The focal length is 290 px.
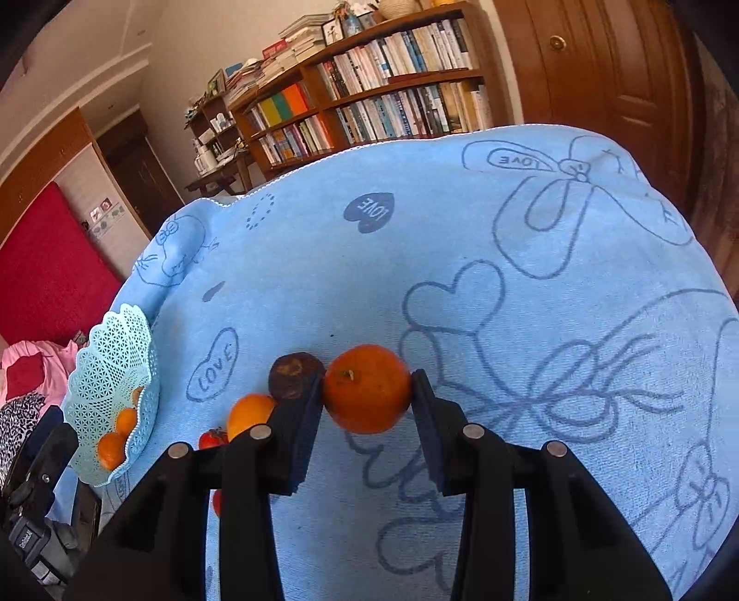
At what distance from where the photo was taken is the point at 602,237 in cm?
17.0

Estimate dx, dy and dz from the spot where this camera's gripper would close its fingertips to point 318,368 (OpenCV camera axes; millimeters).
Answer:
(-33, 5, 52)

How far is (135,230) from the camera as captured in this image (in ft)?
8.28

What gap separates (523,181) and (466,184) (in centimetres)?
6.5

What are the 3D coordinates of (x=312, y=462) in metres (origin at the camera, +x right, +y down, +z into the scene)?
(-0.033, 0.096, 0.153)

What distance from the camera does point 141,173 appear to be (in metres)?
3.52

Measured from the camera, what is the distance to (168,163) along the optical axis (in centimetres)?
357.3

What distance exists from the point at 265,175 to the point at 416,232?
6.330ft

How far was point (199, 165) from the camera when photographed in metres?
2.03

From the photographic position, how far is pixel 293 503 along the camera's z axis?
137 millimetres

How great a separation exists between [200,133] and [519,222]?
3023mm

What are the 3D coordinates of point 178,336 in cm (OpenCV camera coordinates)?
(-22.5, 3.8, 28.5)

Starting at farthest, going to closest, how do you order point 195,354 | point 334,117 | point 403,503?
point 334,117 > point 195,354 > point 403,503

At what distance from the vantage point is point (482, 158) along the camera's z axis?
1.009 feet

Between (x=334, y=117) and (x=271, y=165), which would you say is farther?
(x=271, y=165)

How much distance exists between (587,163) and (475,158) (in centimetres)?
14.9

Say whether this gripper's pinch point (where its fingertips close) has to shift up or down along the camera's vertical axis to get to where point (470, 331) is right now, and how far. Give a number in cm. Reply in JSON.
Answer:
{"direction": "up", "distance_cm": 2.0}

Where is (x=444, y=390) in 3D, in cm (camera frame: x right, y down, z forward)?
(4.5, 5.0, 15.6)

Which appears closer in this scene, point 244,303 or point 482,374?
point 482,374

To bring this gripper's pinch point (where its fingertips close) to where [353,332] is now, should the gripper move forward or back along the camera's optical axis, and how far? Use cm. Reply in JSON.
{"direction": "forward", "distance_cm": 7.8}

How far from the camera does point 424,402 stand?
3.84 inches

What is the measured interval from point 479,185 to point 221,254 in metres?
0.36

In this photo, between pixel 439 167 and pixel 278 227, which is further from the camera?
pixel 278 227

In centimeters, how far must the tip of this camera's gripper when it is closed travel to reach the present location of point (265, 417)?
7.3

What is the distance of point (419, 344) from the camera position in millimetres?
181

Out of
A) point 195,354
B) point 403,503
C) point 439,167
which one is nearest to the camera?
point 403,503

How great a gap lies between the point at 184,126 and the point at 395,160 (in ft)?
12.00
